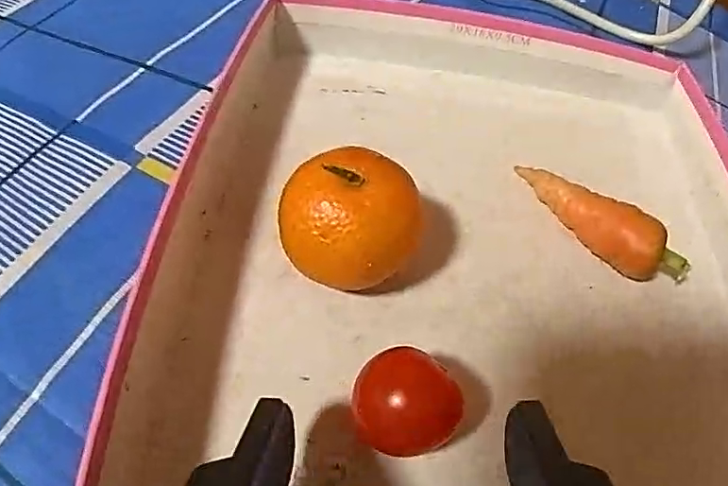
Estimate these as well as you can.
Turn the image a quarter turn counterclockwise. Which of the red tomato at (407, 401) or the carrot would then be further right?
the red tomato
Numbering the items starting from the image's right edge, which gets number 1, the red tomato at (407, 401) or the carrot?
the carrot
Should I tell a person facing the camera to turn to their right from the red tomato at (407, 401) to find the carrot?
no
